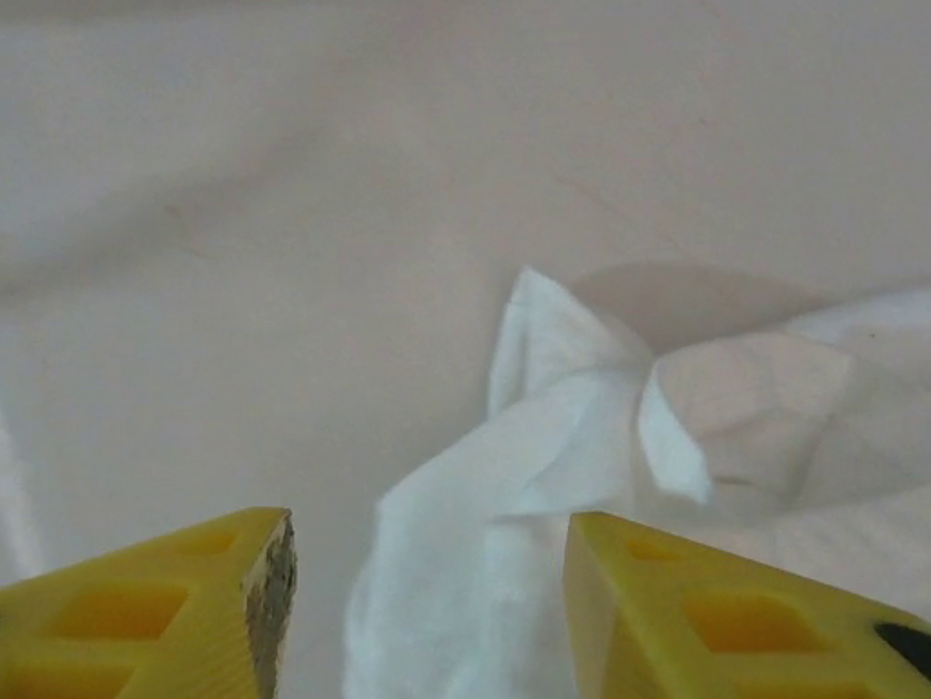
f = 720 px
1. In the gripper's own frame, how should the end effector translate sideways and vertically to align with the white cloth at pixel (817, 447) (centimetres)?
Right by 11.0 cm, down by 5.8 cm.
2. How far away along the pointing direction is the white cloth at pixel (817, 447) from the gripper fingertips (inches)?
3.6 in.
